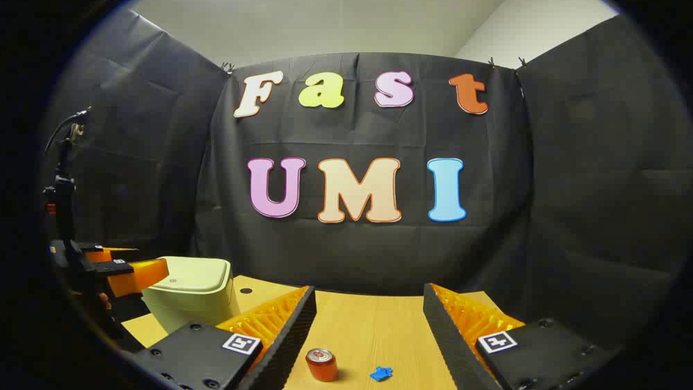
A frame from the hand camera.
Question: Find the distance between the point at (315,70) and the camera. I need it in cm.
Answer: I'd estimate 109.9 cm.

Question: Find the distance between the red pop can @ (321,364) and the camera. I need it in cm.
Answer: I'd estimate 29.5 cm.

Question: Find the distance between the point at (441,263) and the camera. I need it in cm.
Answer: I'd estimate 83.1 cm.

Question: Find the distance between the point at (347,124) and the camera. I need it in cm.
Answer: I'd estimate 100.8 cm.

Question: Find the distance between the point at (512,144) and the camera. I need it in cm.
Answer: I'd estimate 84.4 cm.

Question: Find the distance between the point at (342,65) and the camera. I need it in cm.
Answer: I'd estimate 108.4 cm.

